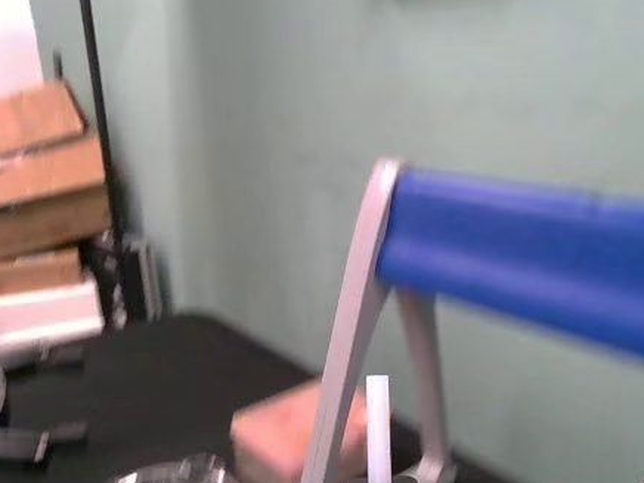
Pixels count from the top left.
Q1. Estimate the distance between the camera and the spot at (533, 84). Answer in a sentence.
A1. I'd estimate 699 mm.

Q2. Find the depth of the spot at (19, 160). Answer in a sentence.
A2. It's 1712 mm away.

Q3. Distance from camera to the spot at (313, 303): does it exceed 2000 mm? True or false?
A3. false

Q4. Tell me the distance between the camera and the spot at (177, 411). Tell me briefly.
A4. Somewhere near 606 mm.

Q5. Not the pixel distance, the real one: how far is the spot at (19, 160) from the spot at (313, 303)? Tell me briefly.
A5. 1071 mm or so.

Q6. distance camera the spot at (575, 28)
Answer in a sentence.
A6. The spot at (575, 28) sits about 646 mm away.

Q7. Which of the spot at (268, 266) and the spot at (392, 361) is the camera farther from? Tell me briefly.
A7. The spot at (268, 266).

